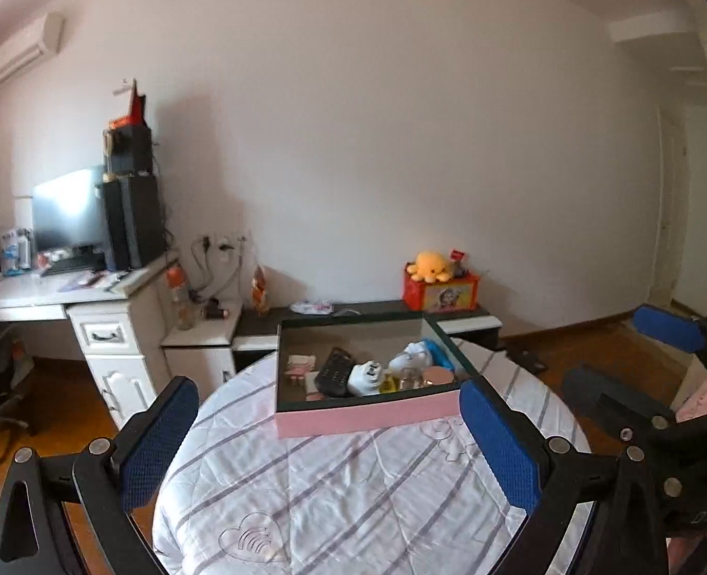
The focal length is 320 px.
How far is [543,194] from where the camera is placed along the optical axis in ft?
5.18

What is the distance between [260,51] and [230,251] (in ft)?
3.17

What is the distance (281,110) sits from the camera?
4.001ft

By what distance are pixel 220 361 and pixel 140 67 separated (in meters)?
1.47

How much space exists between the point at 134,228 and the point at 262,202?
57.7 centimetres

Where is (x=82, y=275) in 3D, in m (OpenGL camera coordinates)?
(-1.118, 0.051, -0.960)

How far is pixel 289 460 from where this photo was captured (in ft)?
1.08

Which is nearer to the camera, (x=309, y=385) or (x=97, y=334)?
(x=309, y=385)

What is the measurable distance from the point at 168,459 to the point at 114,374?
3.974 feet

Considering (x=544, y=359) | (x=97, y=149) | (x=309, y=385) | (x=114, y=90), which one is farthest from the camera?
(x=544, y=359)

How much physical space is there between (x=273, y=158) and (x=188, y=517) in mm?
1341

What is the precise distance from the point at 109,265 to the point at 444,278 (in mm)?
1424

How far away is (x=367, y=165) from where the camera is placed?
136.9 cm

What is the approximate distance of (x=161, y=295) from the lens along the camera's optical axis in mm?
1108

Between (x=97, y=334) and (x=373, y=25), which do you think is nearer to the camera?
(x=97, y=334)

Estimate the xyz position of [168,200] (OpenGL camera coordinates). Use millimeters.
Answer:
(-847, 404, -1240)

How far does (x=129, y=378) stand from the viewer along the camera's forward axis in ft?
3.05

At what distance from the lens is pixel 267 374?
49.4cm

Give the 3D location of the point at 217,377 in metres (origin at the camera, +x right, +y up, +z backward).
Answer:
(-0.544, -0.368, -1.159)

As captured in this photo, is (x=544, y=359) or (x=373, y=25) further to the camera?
(x=544, y=359)

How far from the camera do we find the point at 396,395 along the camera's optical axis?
14.82 inches

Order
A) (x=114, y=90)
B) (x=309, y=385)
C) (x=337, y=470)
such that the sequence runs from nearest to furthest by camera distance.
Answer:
(x=337, y=470) < (x=309, y=385) < (x=114, y=90)

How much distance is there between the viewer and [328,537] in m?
0.23
